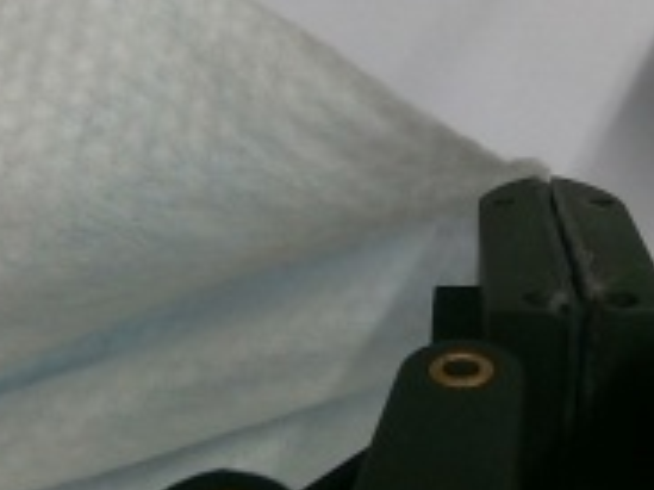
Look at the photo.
* **the point at column 480, row 409 / the point at column 566, row 48 distance (inches):** 8
* **lens-to-point at column 380, row 59 distance (inches):** 9
* **depth at the point at column 448, row 101 (inches):** 9
* **the point at column 566, row 48 depth value (inches):** 9
* **estimated depth of the point at column 484, row 112 (inches):** 9
* **the point at column 466, row 405 distance to camera (inches):** 3
* **line length the point at column 380, row 59 to the point at column 434, row 373 (inches):** 7
